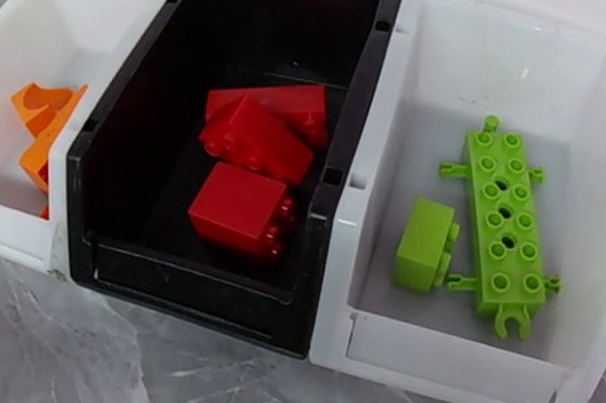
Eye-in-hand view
bigger irl: the small green lego at (423, 255) or the black bin at (234, 27)?
the black bin
Relative to the small green lego at (423, 255), which way is the black bin at (234, 27) in the photo: right or left?
left
For moving the small green lego at (423, 255) to the black bin at (234, 27), state the direction in the image: up or down.
up
